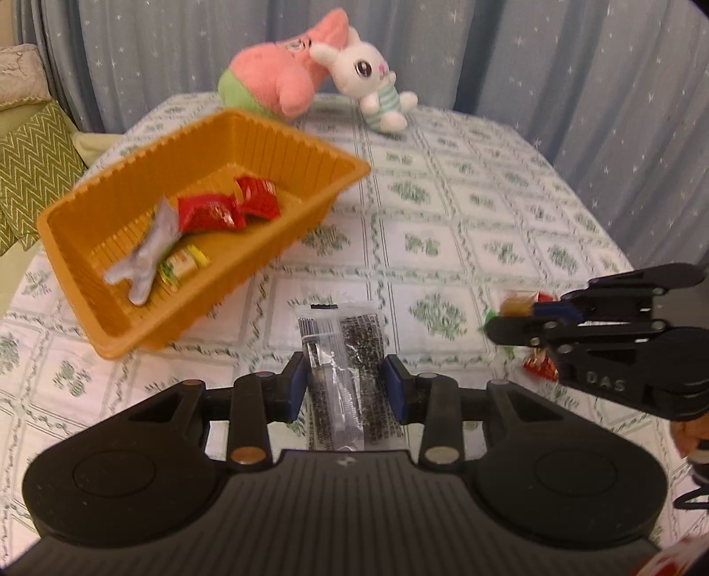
> Give me the depth of the silver wrapper located at [146, 257]. Answer in centimetres.
25.1 cm
> How much is the distance from the pink plush located at [275, 84] to the yellow-green packet located at [182, 266] in centimetres?
27.9 cm
> How much distance separates the camera from the orange tray located at [111, 337] in centimetres?
15.9 cm
> How far does pixel [491, 395] lie from the point of view of this shot in centimetres?
8.4 cm
> What's the range from the camera to the yellow-green packet located at [182, 266] in centimetres?
26.3 cm
> depth from camera for the white bunny located at [377, 89]
Answer in centimetres.
44.5 cm
